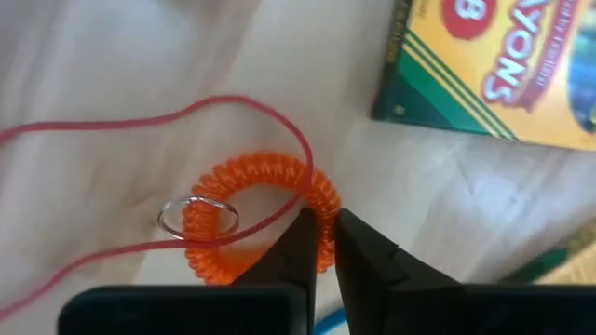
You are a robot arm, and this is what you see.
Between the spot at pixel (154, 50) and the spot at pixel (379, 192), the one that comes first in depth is the spot at pixel (154, 50).
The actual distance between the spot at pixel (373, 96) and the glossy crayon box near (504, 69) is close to 3.9cm.
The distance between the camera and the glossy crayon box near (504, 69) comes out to 8.9cm.
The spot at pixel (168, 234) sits 9.6cm from the camera.
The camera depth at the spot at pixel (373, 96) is 9.5cm.
